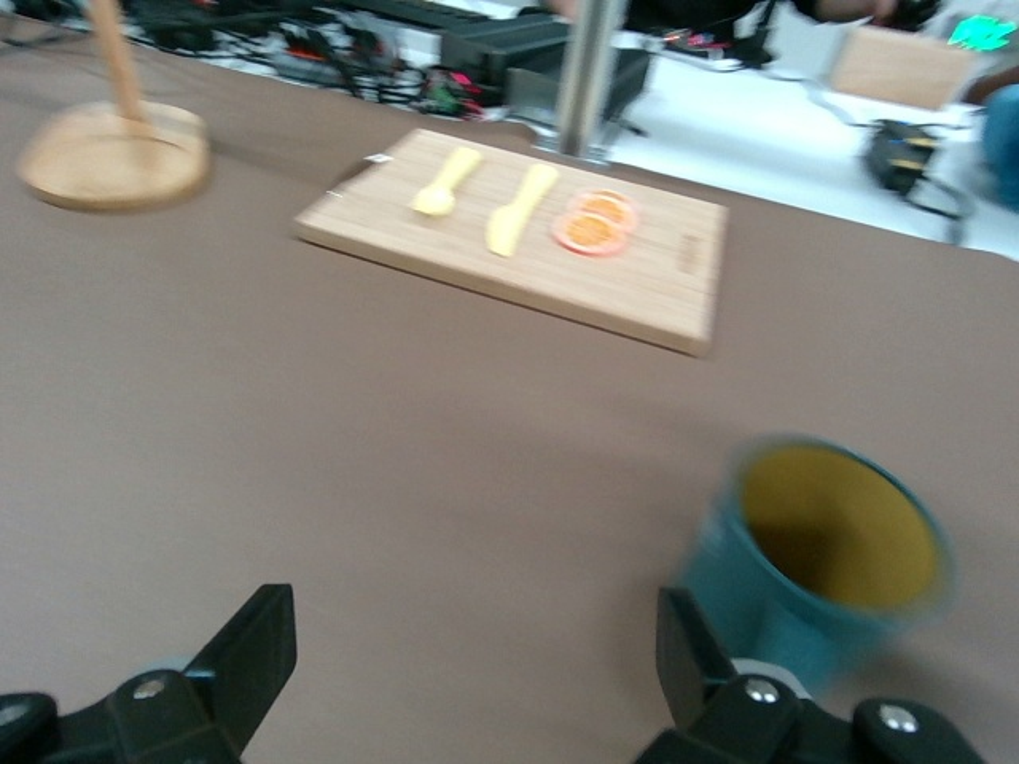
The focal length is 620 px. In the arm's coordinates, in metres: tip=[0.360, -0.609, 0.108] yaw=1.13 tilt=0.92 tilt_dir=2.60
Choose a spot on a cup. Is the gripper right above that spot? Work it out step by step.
Cup: at (844, 581)
Going straight down, the gripper lands at: (455, 757)
Error right in the picture ~ 0.156 m
Error up in the picture ~ 0.052 m
Picture right, in the arm's axes = (cos(yaw), sin(yaw)) = (cos(1.13), sin(1.13)) = (0.427, 0.904)
Picture up, in the arm's axes = (-sin(yaw), cos(yaw)) = (-0.904, 0.427)
Move = error right * picture right + error up * picture up = 0.156 * (0.427, 0.904) + 0.052 * (-0.904, 0.427) = (0.020, 0.163) m
Goal = tip + move = (0.360, -0.609) + (0.020, 0.163) = (0.380, -0.446) m
Distance to move = sqrt(0.020**2 + 0.163**2) = 0.164 m
Lined up (within 0.02 m)? 0.164 >= 0.02, so no
